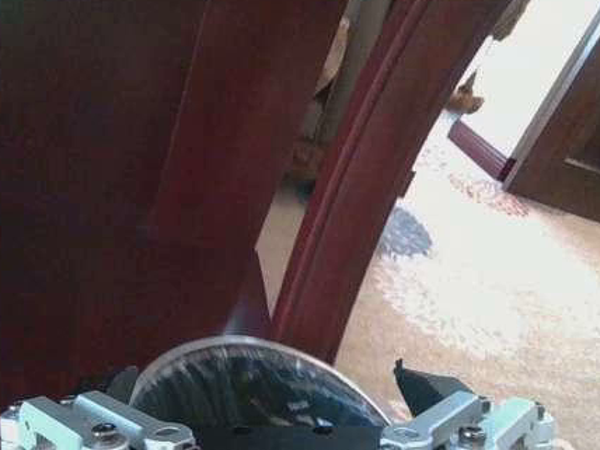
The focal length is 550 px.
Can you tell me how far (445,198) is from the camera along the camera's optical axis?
1768 millimetres

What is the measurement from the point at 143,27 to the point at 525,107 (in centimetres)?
168.4

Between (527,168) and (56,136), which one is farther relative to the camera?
(527,168)

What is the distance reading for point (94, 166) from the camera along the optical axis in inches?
31.53

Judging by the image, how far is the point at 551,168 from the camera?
200.7 centimetres

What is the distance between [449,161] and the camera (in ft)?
7.039

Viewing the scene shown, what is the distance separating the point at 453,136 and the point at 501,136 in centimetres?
26.9

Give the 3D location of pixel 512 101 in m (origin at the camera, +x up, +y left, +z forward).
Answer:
(0.457, -0.785, 2.148)

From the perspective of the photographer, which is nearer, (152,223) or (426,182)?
(152,223)

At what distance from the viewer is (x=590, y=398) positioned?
42.32 inches

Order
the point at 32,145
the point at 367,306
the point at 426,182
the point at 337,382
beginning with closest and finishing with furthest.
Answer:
the point at 337,382 < the point at 32,145 < the point at 367,306 < the point at 426,182

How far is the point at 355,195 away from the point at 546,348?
871mm

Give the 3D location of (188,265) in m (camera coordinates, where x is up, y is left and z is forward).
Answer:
(-0.064, 0.175, 0.847)

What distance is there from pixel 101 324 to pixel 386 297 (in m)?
0.625

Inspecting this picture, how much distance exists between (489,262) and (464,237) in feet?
0.373

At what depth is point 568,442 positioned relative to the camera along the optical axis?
93.5cm

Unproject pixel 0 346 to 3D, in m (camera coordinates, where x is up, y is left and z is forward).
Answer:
(-0.139, 0.340, 0.584)

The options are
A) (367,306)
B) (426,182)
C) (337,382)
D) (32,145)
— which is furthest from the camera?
(426,182)

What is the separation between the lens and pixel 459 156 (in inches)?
88.52

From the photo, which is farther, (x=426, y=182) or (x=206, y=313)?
(x=426, y=182)

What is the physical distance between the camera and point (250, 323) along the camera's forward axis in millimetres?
784

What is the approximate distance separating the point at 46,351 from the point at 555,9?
205.3 centimetres

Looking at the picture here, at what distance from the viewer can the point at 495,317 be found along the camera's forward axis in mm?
1216
